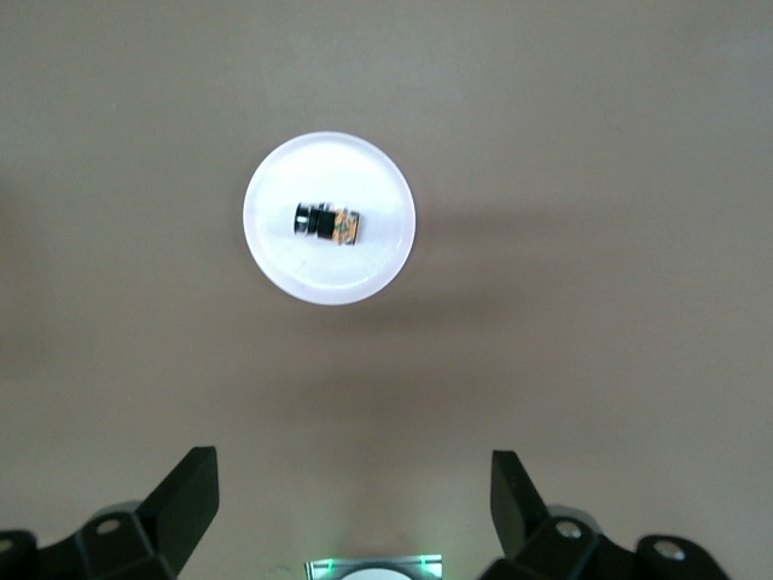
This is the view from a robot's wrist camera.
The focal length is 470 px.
Prompt: left or right to line up w/ the shallow white round plate at (339, 169)? Answer in a sentence.
Response: Relative to the gripper, the shallow white round plate at (339, 169) is on the left.

Prompt: Would a 6.3 in advance of the TCP along its approach vector fall short of the shallow white round plate at (339, 169)? (Y/N)
Response: Y

Prompt: How much up-down offset separates the shallow white round plate at (339, 169) from the TCP's approach line in the tool frame? Answer in a sentence.
Response: On the wrist cam picture, the shallow white round plate at (339, 169) is away from where the fingers aim, vertically, by 5.9 in up.

